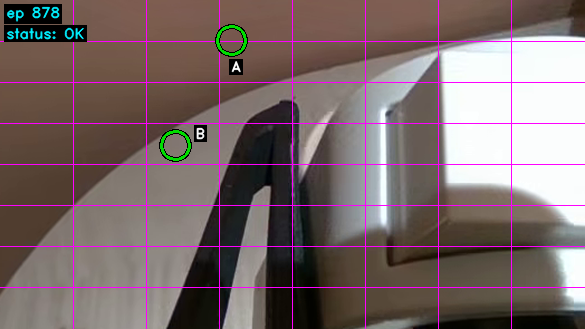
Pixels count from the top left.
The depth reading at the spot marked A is 56 cm.
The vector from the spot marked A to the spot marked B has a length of 9 cm.
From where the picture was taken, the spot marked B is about 58 cm away.
